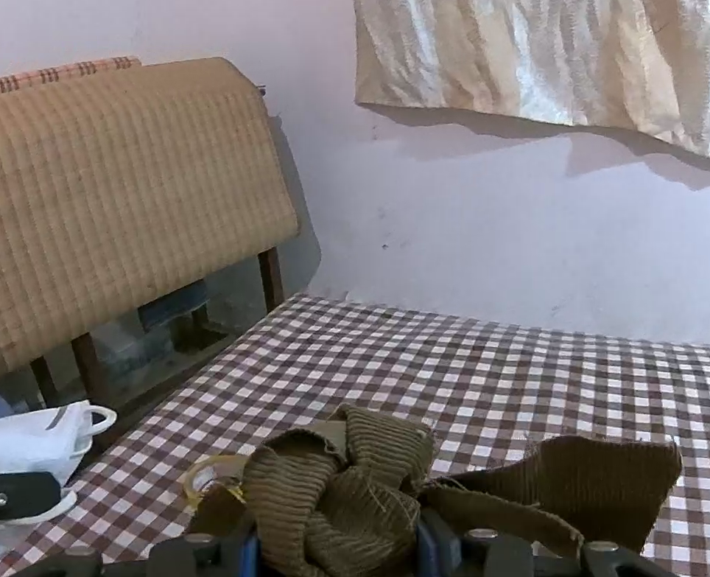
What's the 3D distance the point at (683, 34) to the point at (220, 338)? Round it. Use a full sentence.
The point at (683, 34) and the point at (220, 338) are 1.42 metres apart.

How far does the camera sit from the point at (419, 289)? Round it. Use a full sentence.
In camera coordinates, the point at (419, 289) has a depth of 1.32 metres.

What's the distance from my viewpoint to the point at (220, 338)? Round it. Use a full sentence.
The estimated depth of the point at (220, 338) from the camera is 1.58 metres.

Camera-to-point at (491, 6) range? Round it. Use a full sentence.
The distance from the camera to the point at (491, 6) comes out to 0.98 metres.

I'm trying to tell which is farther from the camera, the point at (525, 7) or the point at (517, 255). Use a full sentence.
Ranking the point at (525, 7) and the point at (517, 255) by depth, the farther comes out as the point at (517, 255).

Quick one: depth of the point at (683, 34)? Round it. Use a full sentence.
In this image, the depth of the point at (683, 34) is roughly 0.80 metres.

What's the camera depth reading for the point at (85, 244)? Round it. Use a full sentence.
The point at (85, 244) is at a depth of 0.86 metres.

